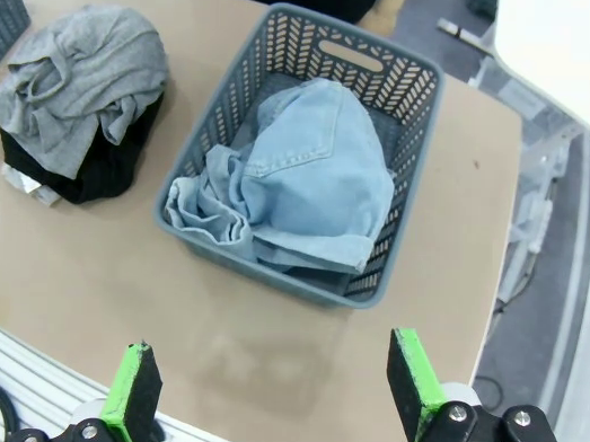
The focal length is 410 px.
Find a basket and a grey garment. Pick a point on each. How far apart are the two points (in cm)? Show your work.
Basket: at (296, 45), depth ≈ 47.6 cm
Grey garment: at (90, 70), depth ≈ 39.7 cm
Gap in the image plane ≈ 24.0 cm
Depth gap = 47.6 - 39.7 = 7.9 cm
Straight-line distance = sqrt(gap in the image plane^2 + depth gap^2) = sqrt(24.0^2 + 7.9^2) = 25.3 cm
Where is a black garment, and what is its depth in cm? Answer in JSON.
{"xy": [105, 175], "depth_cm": 45.1}
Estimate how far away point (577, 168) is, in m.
1.585
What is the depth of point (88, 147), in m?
0.425
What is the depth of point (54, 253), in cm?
46.3
